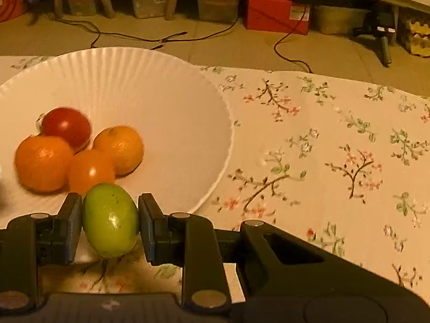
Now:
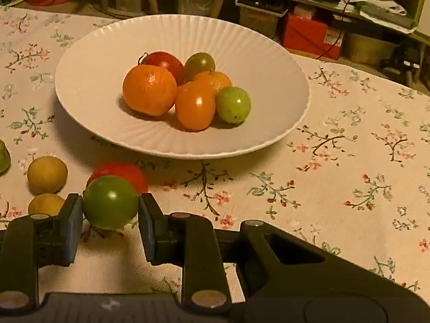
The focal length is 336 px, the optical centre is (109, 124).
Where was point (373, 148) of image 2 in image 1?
[327, 184]
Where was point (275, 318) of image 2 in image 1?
on the gripper
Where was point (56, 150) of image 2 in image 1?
out of view
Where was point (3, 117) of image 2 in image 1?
out of view
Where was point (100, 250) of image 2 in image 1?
out of view
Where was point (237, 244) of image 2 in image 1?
on the gripper
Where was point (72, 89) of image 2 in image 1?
out of view
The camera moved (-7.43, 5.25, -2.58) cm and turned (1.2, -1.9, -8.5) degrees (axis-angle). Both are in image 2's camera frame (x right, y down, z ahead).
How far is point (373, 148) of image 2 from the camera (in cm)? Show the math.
In image 1: (327, 184)
Lens distortion: too large to triangulate
Depth ~ 22.8 cm
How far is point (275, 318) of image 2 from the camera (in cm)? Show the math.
In image 1: it moves with the camera, so can't triangulate
Depth ~ 4.6 cm
